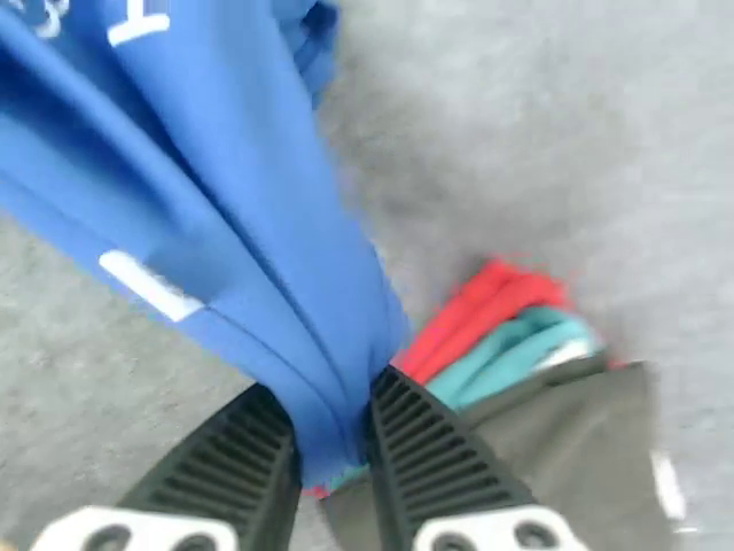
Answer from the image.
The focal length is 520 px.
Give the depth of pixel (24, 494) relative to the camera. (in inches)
approx. 9.7 in
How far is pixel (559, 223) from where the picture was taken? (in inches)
approx. 12.3 in
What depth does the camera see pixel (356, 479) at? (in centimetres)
approx. 26.1 cm
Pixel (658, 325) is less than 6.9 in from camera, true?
no
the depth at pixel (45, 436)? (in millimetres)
approx. 247 mm
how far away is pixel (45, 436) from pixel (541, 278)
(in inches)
approx. 10.8 in
